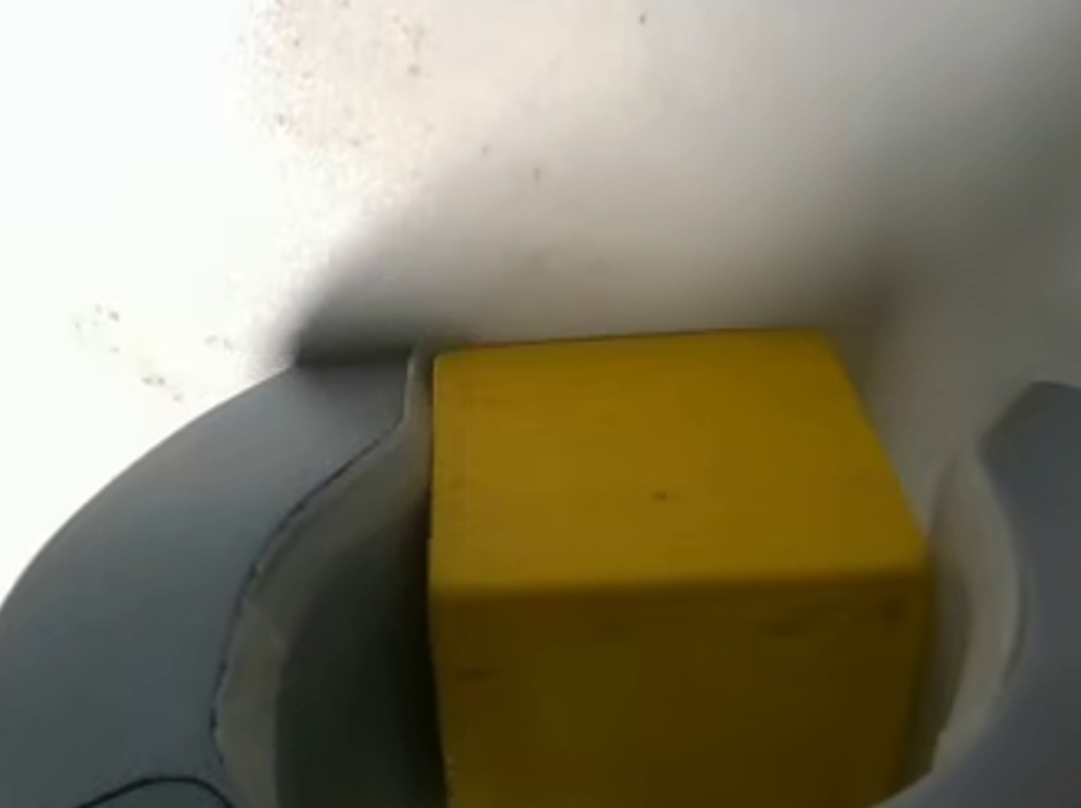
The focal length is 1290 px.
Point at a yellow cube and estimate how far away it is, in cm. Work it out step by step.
Pixel: (671, 602)
Edges: (428, 614), (930, 588)
Apparent span = √((930 − 428)² + (614 − 588)²) = 503 px
Real span ≈ 3.9 cm
Distance from the camera = focal length × real span ÷ apparent span = 1290 × 3.9 ÷ 503 = 10.0 cm
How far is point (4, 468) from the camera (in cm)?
14.3
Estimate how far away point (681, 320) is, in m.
0.131
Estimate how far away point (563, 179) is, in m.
0.123
